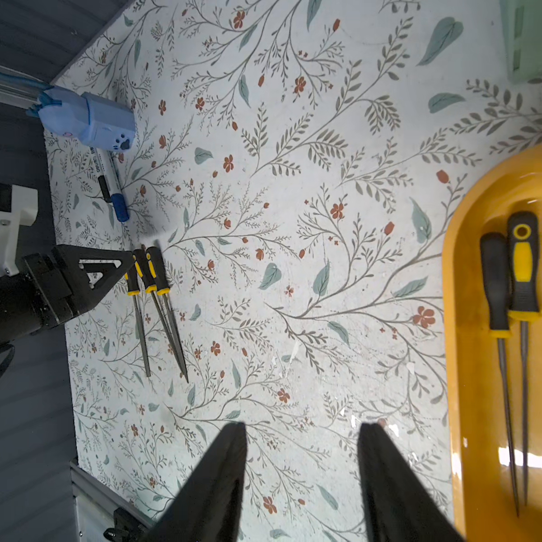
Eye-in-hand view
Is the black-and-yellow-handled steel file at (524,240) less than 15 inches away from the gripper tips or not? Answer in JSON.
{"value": true}
